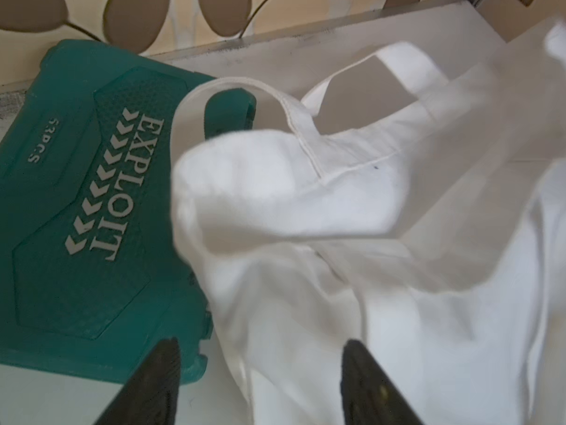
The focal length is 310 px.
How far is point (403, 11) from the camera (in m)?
0.54
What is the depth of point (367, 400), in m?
0.07
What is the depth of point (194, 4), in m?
0.36
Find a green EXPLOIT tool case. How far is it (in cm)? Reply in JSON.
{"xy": [51, 281], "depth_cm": 20.1}
